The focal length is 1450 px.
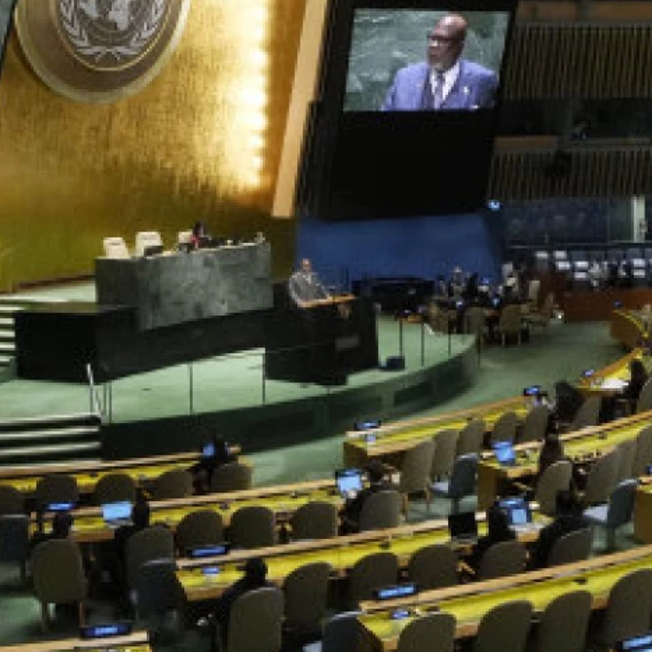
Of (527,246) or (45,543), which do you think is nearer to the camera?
(45,543)

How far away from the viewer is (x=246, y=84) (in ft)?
76.7

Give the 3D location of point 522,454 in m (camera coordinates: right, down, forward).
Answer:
(1.87, 1.22, 13.81)

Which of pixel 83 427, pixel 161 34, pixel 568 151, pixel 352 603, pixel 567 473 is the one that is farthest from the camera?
pixel 568 151

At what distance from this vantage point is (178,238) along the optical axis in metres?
21.4

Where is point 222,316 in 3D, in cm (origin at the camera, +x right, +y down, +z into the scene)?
(-141, -13, 1981)

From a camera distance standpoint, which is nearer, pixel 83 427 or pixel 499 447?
pixel 499 447

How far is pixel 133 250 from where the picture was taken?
72.9 feet

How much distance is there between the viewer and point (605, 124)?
90.2 feet

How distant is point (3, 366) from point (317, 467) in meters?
4.93

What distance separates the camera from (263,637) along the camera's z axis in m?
9.64

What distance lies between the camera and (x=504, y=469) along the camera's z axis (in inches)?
523

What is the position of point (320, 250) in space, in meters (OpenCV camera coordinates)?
(-0.10, -1.40, 26.92)

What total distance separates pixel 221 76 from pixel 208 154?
4.11ft

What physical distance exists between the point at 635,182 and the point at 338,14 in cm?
827

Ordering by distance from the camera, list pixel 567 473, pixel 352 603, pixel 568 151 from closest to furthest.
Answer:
pixel 352 603 < pixel 567 473 < pixel 568 151

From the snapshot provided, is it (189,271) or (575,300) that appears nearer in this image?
(189,271)

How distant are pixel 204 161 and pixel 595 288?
8745 mm

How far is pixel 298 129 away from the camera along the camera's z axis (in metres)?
22.7

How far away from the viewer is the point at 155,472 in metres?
13.6

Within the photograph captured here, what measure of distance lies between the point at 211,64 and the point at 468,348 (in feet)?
19.8

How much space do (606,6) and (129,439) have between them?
1367 centimetres

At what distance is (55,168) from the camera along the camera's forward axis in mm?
21255
